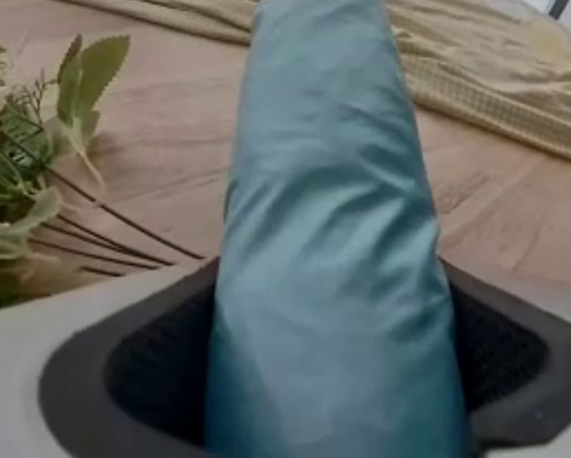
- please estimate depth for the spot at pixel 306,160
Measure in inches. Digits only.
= 3.9
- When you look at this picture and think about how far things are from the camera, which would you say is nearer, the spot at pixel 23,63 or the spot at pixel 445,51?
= spot at pixel 23,63
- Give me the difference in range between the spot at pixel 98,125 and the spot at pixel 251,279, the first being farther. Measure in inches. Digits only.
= 2.9
